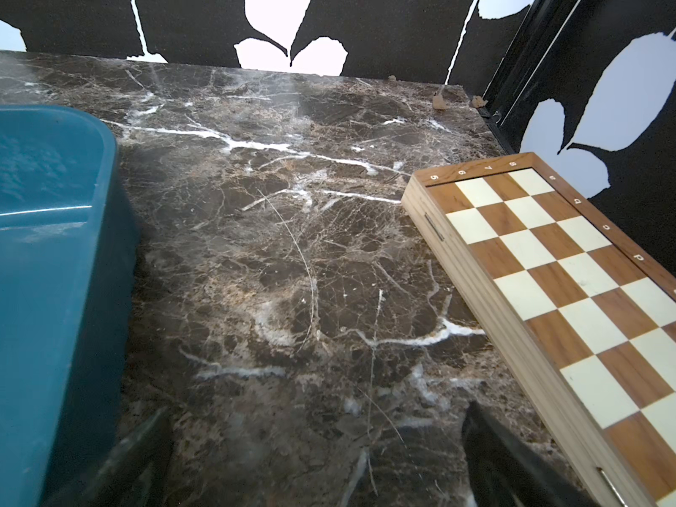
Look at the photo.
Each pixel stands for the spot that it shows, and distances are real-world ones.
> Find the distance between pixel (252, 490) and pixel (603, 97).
43.2 centimetres
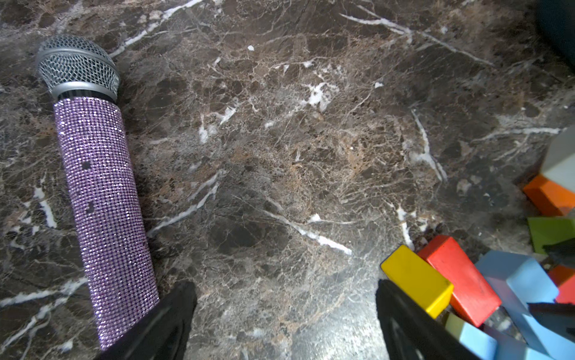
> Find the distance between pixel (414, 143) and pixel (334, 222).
10.7 centimetres
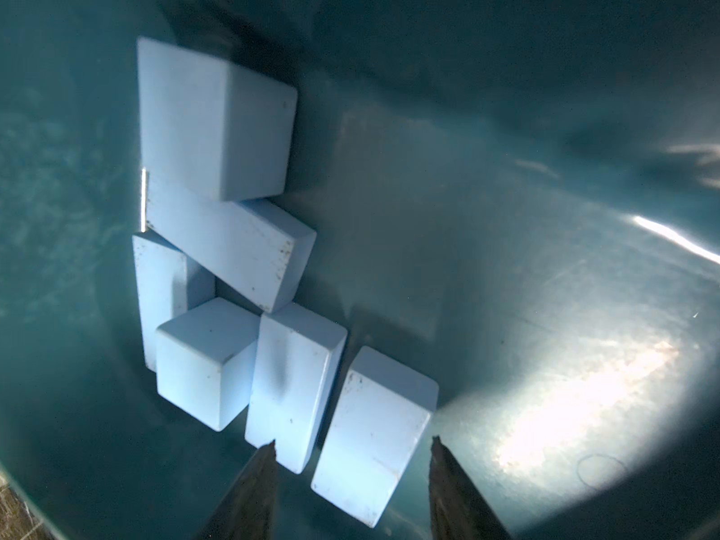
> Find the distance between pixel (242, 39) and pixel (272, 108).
2.1 centimetres
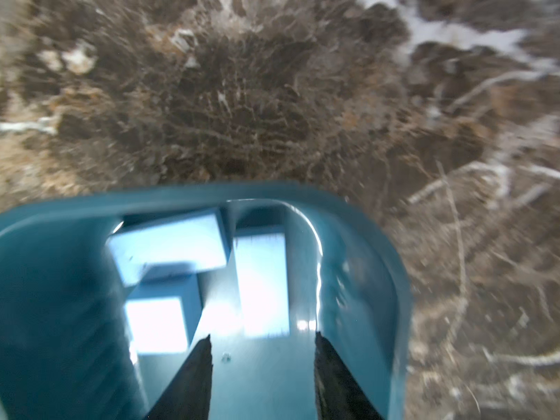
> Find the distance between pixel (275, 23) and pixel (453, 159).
11.8 centimetres
